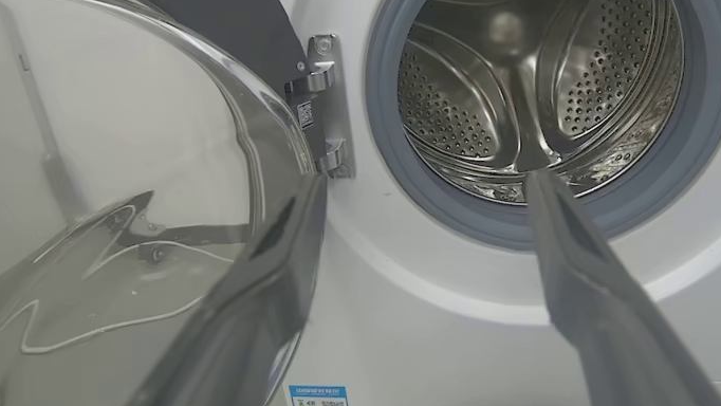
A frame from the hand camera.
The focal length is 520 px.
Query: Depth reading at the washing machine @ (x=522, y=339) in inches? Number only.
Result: 22.1
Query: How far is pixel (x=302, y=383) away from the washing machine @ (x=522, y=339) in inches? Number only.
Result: 10.3
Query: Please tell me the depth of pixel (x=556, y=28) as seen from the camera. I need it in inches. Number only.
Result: 30.4
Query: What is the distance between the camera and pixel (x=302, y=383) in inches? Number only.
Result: 25.2
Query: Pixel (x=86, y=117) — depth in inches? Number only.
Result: 11.6
